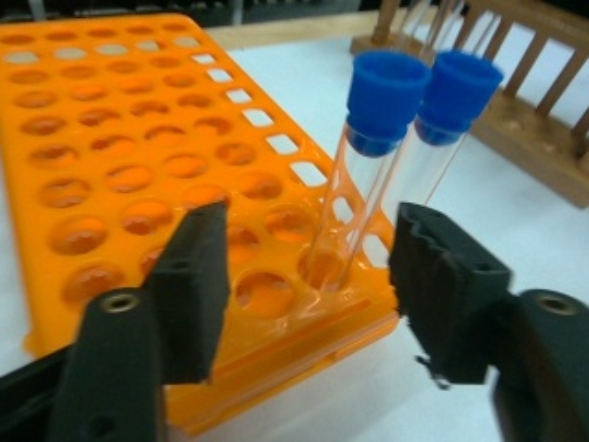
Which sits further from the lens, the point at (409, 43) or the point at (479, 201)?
The point at (409, 43).
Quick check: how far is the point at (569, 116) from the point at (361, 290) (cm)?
It comes to 32.9 centimeters.
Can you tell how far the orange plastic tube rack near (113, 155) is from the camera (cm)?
15.8 centimeters, roughly.
